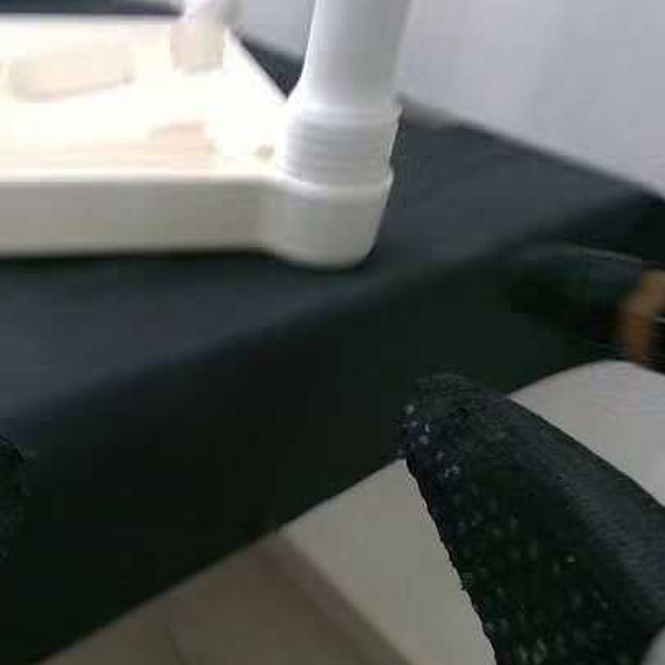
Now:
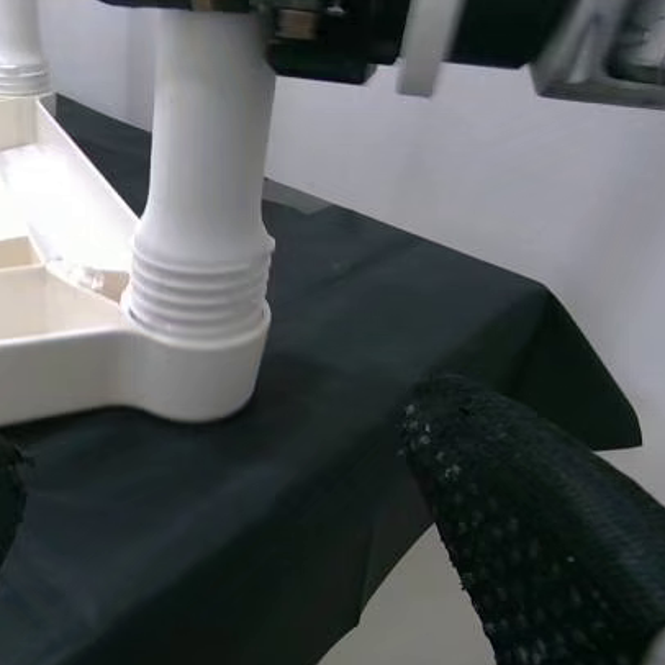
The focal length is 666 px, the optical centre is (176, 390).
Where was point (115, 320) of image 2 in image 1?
[261, 170]
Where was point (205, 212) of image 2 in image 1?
[345, 74]
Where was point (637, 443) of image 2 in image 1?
out of view
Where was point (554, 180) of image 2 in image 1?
out of view
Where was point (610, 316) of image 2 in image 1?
out of view
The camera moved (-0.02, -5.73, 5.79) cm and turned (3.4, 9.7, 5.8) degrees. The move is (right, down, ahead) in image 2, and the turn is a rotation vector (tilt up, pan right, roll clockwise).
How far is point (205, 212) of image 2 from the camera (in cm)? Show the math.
Same point in image 1: (345, 74)
Lens distortion: small
Corrected for the turn = (345, 74) rotated by (-3.4, -9.7, -5.8) degrees = (197, 119)
Shift in y = 119 - 212 = -93 px
Pixels from centre = 119 - 390 = -271 px
Depth = (focal length * move down - pixels from centre * move ahead) / shift = (666 * (-5.73) - (-271) * 5.79) / (-93) = (-3816.18 - (-1569.09)) / (-93) = -2247.09 / (-93) = 24.2 cm
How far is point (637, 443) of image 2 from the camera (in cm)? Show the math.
Same point in image 1: out of view, so can't triangulate
Depth by eye ≈ 42.0 cm
